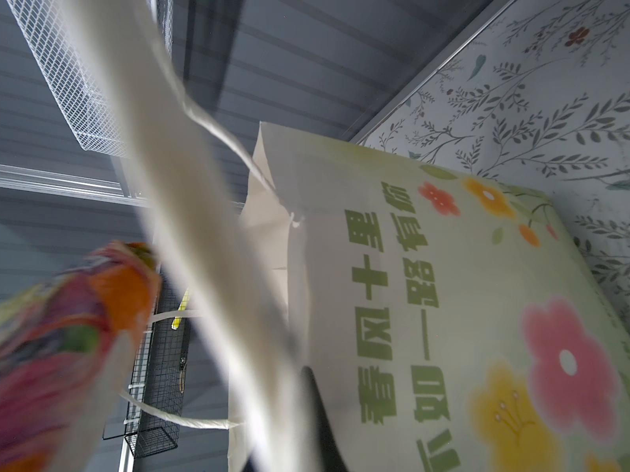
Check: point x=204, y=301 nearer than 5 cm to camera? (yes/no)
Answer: No.
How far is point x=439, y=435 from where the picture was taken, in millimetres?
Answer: 102
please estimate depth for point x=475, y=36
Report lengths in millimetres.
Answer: 342
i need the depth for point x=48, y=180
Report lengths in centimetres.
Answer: 66.0
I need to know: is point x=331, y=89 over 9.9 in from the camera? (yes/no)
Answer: Yes.
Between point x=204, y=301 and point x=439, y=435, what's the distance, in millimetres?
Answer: 96
